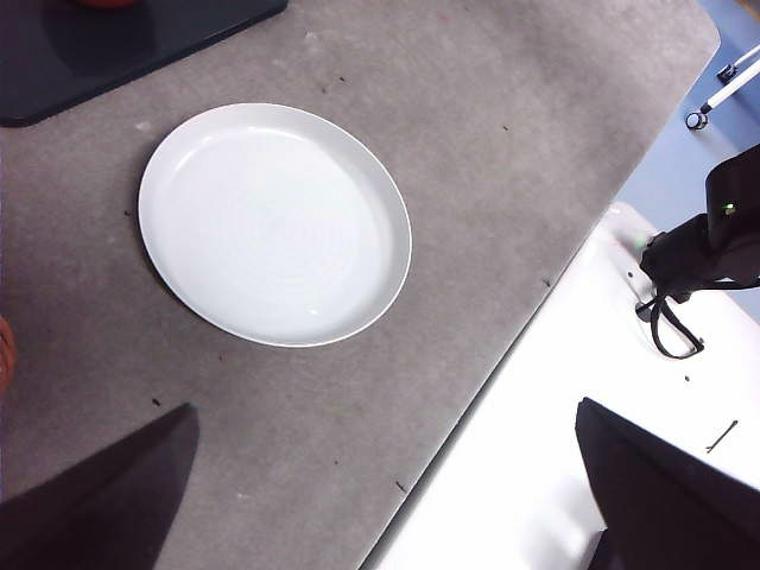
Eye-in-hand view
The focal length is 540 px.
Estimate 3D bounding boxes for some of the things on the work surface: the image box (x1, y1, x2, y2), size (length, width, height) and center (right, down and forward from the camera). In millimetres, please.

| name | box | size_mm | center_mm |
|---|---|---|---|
| white plate | [139, 103, 412, 347] | [183, 177, 16] | [-66, -46, 384] |

